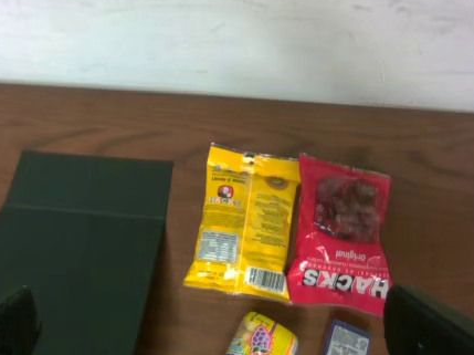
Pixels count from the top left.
From the camera's view, does the yellow packet located at (x=253, y=178) add to the count of things on the gripper's right side?
[A] no
[B] yes
B

If the picture were gradually cropped from its left side, which of the yellow packet located at (x=253, y=178) or the red crinkly snack packet located at (x=338, y=273) would survive longer?
[A] the red crinkly snack packet
[B] the yellow packet
A

Left or right: which direction should I push the red crinkly snack packet located at (x=338, y=273) to widen its gap from the photo's centre line?
[A] left
[B] right
B

